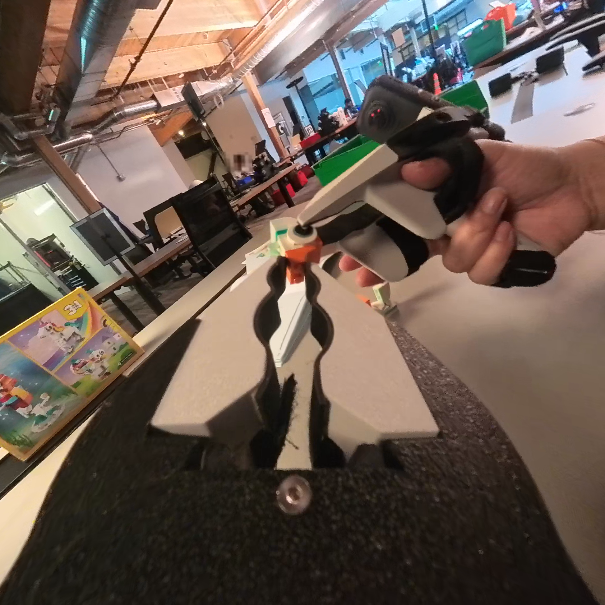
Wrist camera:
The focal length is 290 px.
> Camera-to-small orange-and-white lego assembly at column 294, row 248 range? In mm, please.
148
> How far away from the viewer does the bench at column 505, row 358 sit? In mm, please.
187
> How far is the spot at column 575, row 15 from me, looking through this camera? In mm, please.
2935
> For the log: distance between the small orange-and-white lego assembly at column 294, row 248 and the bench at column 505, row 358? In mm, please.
150
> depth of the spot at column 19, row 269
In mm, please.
4730
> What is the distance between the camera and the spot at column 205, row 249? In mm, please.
2200
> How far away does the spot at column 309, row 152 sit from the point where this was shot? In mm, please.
4547
